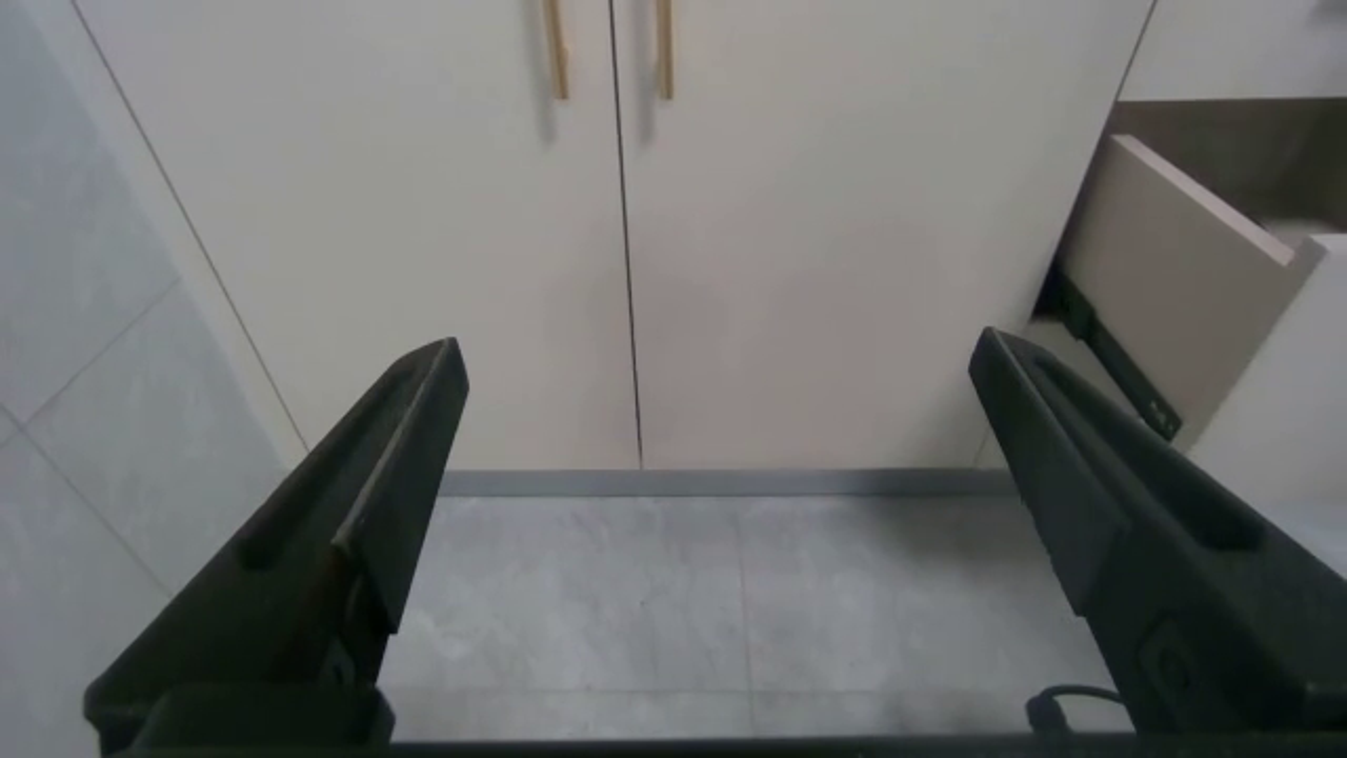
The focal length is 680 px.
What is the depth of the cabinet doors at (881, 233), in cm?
65.0
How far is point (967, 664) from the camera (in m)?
0.79
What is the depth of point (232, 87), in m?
0.54
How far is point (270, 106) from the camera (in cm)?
55.2
